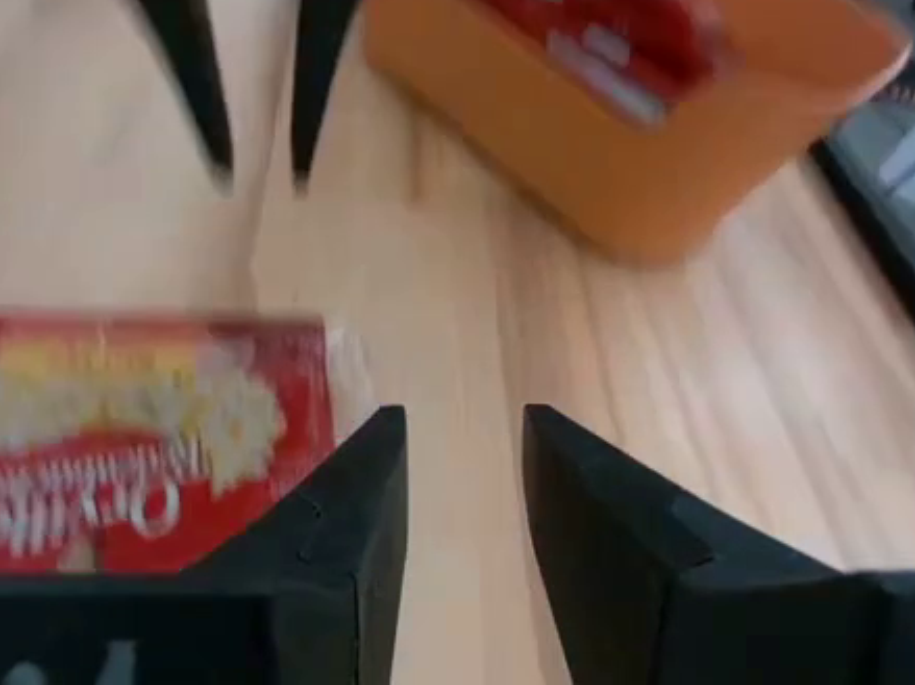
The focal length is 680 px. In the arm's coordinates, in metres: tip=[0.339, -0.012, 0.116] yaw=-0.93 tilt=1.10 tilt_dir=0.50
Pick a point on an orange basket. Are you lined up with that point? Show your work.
Orange basket: pixel (622, 134)
Going straight down, the gripper lands at: (323, 650)
Offset right in the image ≈ 0.102 m
Offset up in the image ≈ 0.202 m
Image right, in the arm's axes = (cos(yaw), sin(yaw)) = (cos(-0.93), sin(-0.93)) = (0.598, -0.802)
Image up, in the arm's axes = (-sin(yaw), cos(yaw)) = (0.802, 0.598)
Move = offset right * image right + offset up * image up = 0.102 * (0.598, -0.802) + 0.202 * (0.802, 0.598) = (0.223, 0.039) m
Goal = tip + move = (0.339, -0.012) + (0.223, 0.039) = (0.562, 0.027) m
Distance to move = sqrt(0.223^2 + 0.039^2) = 0.226 m
Lined up (within 0.02 m)? 0.226 >= 0.02, so no
